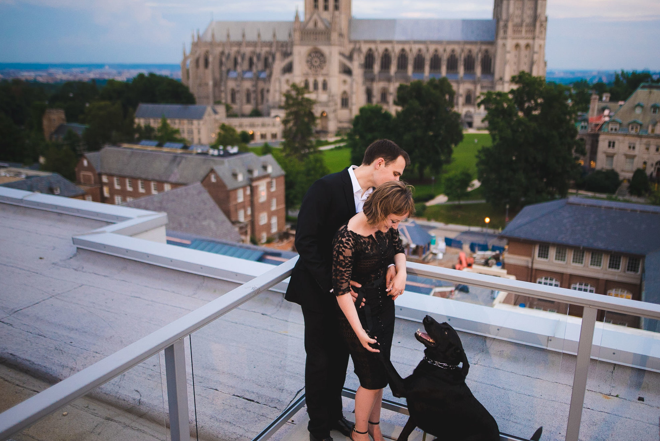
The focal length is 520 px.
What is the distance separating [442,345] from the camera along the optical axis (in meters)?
2.73

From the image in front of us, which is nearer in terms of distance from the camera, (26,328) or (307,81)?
(26,328)

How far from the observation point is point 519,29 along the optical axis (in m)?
69.6

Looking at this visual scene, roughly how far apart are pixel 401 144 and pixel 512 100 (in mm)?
9182

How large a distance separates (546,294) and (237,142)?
173 feet

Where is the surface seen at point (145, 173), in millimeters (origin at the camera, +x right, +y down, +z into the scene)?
(-11504, -2913, 33460)

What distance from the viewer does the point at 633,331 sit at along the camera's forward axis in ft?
8.27

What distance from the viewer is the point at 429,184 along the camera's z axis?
44.8m

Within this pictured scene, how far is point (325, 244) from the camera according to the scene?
9.58ft

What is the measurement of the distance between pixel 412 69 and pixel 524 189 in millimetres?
49467

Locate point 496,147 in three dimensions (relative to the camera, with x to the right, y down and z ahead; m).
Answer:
(10.79, -4.71, 33.66)

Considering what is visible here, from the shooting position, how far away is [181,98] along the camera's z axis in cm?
7624

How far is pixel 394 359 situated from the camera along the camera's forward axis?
132 inches

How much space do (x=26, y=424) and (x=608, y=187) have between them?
43.6 metres

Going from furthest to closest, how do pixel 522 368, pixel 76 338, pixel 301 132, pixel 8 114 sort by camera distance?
pixel 8 114 → pixel 301 132 → pixel 76 338 → pixel 522 368

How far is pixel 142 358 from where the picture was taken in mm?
2067

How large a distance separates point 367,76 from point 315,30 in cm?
1043

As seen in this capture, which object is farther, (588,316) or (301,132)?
(301,132)

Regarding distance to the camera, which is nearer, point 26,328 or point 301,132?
point 26,328

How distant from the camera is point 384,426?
3208mm

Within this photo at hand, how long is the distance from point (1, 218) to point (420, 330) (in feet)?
21.8

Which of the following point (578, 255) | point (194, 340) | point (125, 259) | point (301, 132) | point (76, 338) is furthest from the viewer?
point (301, 132)

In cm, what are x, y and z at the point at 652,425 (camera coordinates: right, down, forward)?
(159, 101, 250)
